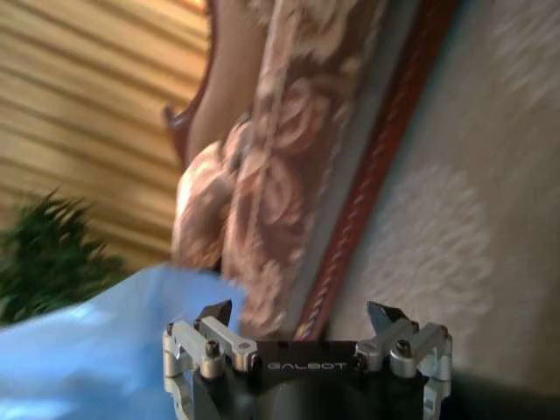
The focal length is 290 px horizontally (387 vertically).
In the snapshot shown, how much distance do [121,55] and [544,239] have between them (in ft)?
7.831

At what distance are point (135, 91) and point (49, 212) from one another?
0.845 meters

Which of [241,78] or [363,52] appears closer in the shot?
[363,52]

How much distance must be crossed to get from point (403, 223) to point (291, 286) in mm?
356

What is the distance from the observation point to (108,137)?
2206 mm

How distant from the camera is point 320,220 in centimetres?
84.0

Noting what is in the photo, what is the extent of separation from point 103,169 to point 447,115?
2.439m

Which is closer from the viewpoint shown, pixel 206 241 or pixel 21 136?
pixel 206 241

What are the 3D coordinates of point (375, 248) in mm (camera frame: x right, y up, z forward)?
(305, -81, 931)

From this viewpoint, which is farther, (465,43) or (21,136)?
(21,136)

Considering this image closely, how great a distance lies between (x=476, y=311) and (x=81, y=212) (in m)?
2.359

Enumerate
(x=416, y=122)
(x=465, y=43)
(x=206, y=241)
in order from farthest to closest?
1. (x=206, y=241)
2. (x=416, y=122)
3. (x=465, y=43)

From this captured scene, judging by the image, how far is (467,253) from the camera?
1.996ft

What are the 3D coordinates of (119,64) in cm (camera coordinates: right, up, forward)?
(-117.6, 81.9, 203.1)

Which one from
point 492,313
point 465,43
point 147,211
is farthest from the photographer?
point 147,211

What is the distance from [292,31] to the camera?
0.631 meters

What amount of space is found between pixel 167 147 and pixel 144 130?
19.0cm

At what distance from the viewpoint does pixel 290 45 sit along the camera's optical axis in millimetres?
637

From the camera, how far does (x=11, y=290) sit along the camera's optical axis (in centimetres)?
162.8

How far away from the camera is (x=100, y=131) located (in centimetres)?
218.3

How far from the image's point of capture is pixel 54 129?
2142mm

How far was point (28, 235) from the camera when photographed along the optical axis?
1.649m

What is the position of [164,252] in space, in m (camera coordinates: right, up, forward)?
(-1.119, -0.258, 2.675)
